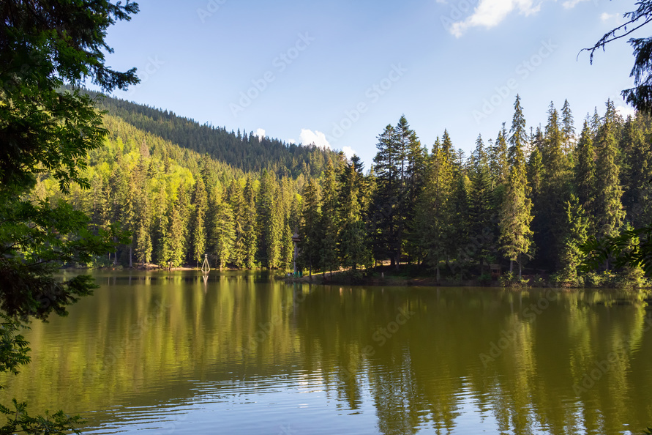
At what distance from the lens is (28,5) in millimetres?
5854

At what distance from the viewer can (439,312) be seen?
2972cm

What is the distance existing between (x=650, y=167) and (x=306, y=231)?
128ft

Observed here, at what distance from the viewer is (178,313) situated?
28686 millimetres

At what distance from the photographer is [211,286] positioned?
49320 millimetres

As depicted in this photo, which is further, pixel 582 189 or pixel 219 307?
pixel 582 189

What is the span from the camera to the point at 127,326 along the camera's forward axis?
23.6 metres

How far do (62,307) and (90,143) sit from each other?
2.35 metres

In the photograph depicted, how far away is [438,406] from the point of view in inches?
481

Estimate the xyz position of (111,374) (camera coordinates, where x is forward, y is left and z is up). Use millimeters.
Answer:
(14734, 6884, -5044)

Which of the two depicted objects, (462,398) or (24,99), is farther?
(462,398)

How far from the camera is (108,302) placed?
108ft

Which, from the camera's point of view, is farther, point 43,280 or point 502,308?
point 502,308

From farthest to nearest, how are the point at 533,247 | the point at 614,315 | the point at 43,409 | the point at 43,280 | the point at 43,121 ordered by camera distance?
the point at 533,247 > the point at 614,315 > the point at 43,409 > the point at 43,280 > the point at 43,121

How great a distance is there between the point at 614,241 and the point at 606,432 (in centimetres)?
836

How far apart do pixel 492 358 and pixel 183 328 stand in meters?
14.6

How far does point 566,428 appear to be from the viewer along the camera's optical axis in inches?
424

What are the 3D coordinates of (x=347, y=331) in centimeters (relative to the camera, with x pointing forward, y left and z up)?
(2292, -108, -561)

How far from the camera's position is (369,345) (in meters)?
19.8

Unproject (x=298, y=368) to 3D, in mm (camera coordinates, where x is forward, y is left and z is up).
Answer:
(15888, 930, -5182)

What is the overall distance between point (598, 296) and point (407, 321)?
23204mm

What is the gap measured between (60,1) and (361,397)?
1144 centimetres

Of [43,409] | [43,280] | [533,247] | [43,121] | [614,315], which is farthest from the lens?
[533,247]
